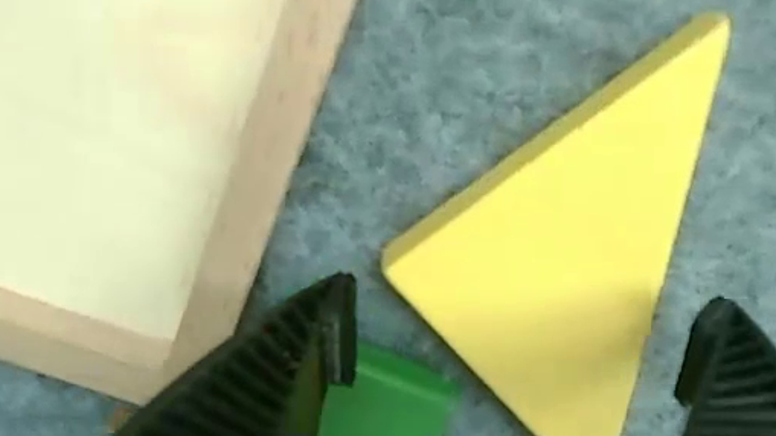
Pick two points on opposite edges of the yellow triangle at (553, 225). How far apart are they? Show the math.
Physical size ≈ 3.8 cm
Edges: (453, 197), (667, 257)
Size in pixels = √((667 - 453)² + (257 - 197)²) = 222 px
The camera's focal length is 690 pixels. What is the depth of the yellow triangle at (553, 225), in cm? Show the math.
Depth = focal length · physical size / size in pixels = 690 · 3.8 / 222 = 11.8 cm
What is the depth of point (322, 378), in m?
0.110
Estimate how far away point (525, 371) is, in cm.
12.7
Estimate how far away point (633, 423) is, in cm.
14.4
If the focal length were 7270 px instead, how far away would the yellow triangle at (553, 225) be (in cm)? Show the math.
Depth = focal length · physical size / size in pixels = 7270 · 3.8 / 222 = 124.4 cm
